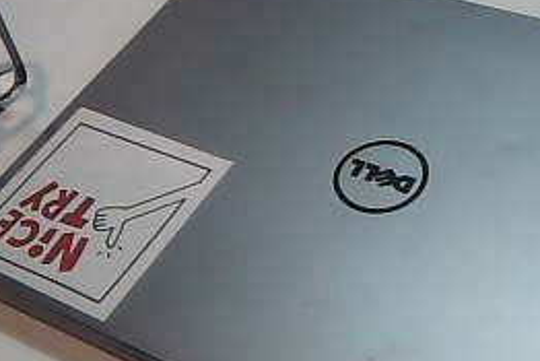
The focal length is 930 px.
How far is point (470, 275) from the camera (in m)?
0.356
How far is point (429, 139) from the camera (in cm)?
40.1
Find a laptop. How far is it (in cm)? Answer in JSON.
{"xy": [473, 246], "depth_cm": 36.4}
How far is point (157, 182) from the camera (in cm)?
41.0
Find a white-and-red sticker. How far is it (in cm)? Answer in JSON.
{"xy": [91, 209], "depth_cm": 40.6}
